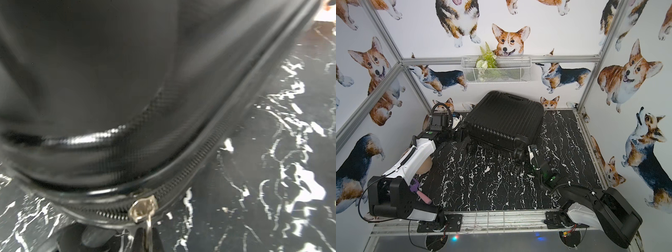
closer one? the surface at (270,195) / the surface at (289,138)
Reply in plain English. From the camera's viewpoint, the closer of the surface at (270,195) and the surface at (289,138) is the surface at (270,195).
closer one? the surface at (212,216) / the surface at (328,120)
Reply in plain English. From the camera's viewpoint, the closer of the surface at (212,216) and the surface at (328,120) is the surface at (212,216).
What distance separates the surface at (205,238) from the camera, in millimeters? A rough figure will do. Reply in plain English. The camera is separated from the surface at (205,238) by 168 mm.
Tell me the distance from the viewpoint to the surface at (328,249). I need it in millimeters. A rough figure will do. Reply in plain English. From the viewpoint of this photo, the surface at (328,249) is 168 mm away.
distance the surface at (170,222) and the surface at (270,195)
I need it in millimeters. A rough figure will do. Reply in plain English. Straight-line distance, the surface at (170,222) to the surface at (270,195): 110 mm.
